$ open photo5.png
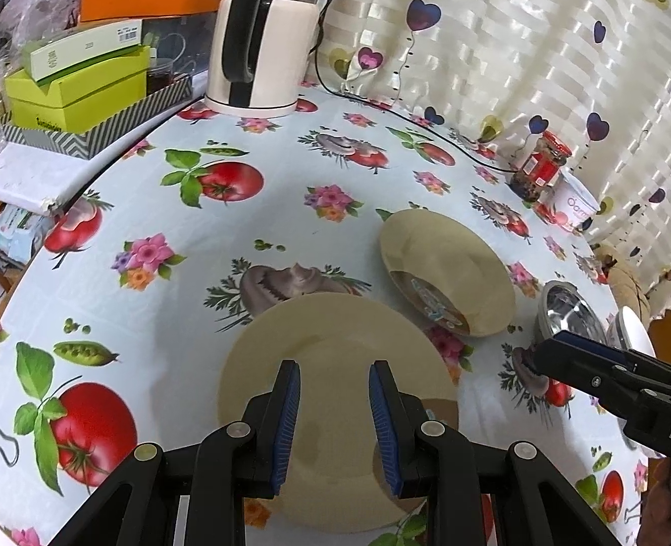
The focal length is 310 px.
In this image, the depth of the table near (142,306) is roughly 7.3 in.
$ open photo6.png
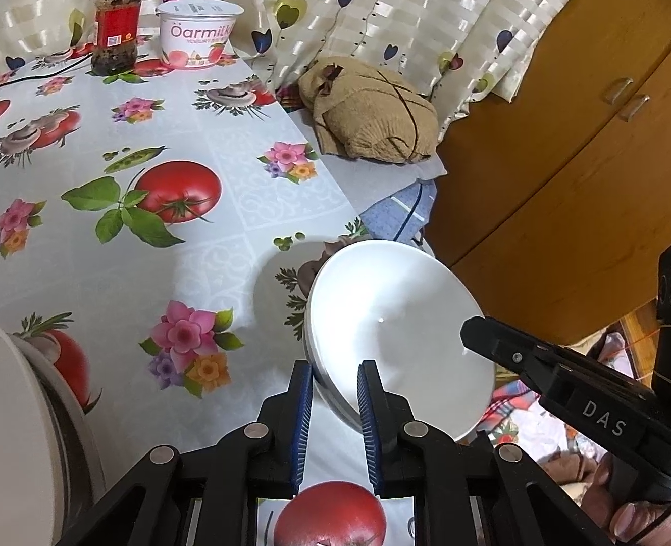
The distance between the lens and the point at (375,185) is 22.3 in.
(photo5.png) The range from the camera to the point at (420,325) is 9.5 in.
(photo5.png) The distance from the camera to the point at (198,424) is 6.0 in.
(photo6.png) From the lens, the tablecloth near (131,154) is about 8.1 in away.
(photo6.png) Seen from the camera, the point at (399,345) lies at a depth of 7.1 in.
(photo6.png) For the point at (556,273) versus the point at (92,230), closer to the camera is the point at (92,230).
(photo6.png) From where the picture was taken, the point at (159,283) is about 6.6 in away.
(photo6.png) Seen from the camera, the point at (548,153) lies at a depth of 23.7 in.
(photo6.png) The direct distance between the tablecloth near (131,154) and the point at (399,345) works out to 10.0 in.
